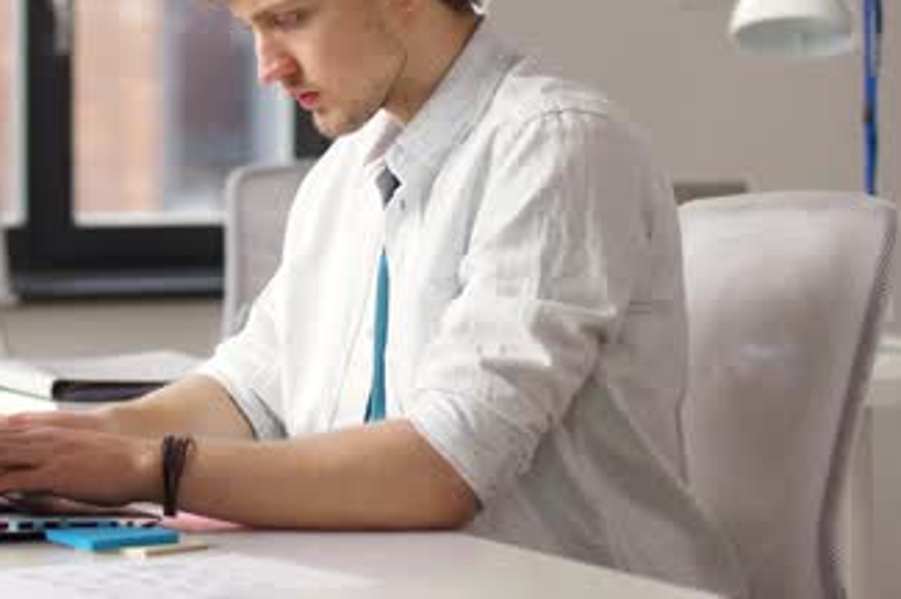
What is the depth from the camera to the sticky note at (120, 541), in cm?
161.2
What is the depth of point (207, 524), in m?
1.752
